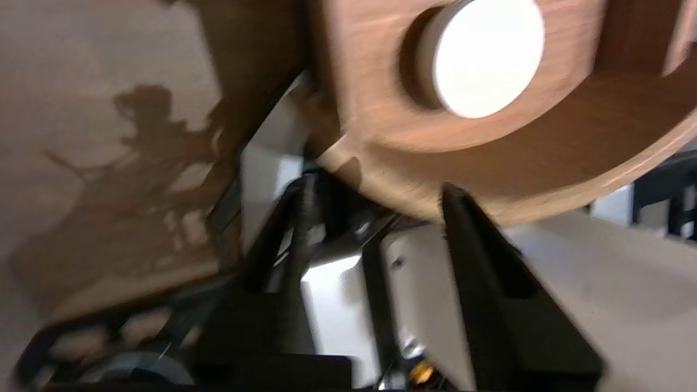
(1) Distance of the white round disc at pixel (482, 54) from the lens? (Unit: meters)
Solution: roughly 0.240 m
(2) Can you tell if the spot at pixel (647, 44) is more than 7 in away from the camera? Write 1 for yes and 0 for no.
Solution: 1
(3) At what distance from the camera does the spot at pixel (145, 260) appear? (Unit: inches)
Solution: roughly 32.0 in
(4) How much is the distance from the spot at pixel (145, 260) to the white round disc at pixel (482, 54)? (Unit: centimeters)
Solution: roughly 83.7 cm
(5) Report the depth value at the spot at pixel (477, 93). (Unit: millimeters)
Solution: roughly 251 mm
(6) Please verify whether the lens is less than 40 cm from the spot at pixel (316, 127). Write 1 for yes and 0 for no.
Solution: 1
